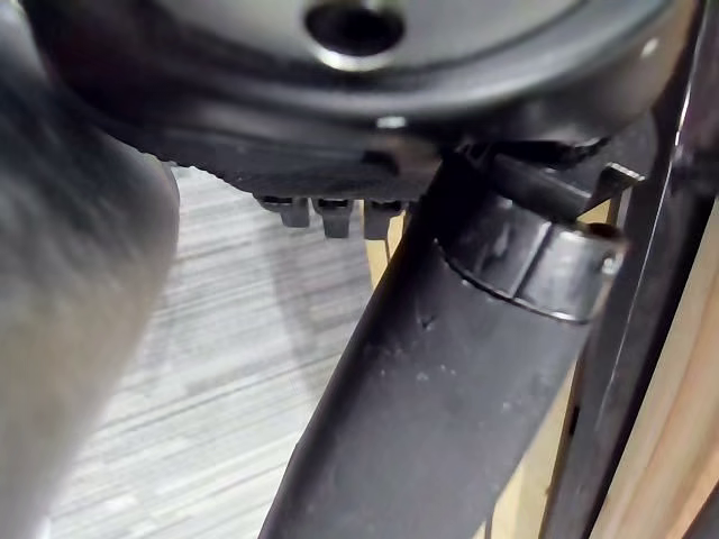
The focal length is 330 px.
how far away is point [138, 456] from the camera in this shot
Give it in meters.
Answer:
Estimated at 0.801 meters.
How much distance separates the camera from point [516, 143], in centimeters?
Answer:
It's 5.1 centimeters away.
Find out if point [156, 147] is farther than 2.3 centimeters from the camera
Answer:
yes
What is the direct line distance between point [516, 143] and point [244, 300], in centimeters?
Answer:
I'd say 72.2 centimeters.
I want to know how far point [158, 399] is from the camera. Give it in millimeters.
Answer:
Somewhere near 749 millimeters.
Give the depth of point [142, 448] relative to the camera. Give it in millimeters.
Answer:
Close to 794 millimeters.
